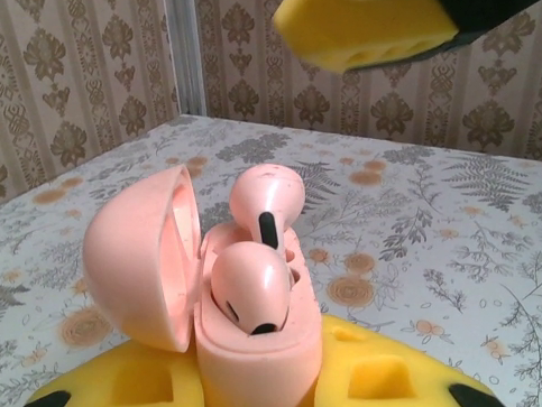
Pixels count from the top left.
**distance camera the spot at pixel (313, 187)
Report lengths in inches.**
21.7 in

**distance camera the spot at pixel (356, 185)
Report lengths in inches.**
21.5 in

**How far away from the viewer does the spot at pixel (266, 210) sit? Report lengths in inches.**
3.4 in

**Distance of the spot at pixel (486, 8) from the lens? Report lengths in inches.**
5.8 in

**Let me check the distance from the spot at pixel (418, 185) to the spot at pixel (251, 31). Report lengths in inches.**
16.4 in

**Between the spot at pixel (251, 31) and the spot at pixel (520, 65), which is at greater depth?**
the spot at pixel (251, 31)

**Estimate how far from the lens the spot at pixel (418, 185) is. Report lengths in inches.**
21.2 in

